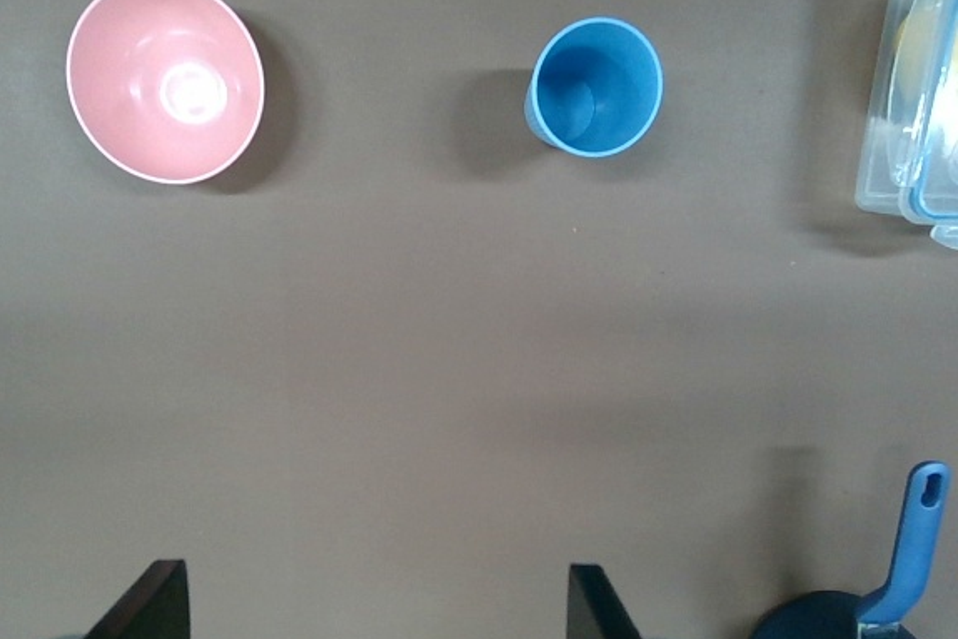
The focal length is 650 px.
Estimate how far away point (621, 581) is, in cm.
60.8
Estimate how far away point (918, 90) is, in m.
0.45
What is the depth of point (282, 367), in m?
0.55
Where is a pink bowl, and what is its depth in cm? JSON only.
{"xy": [166, 80], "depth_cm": 48.0}
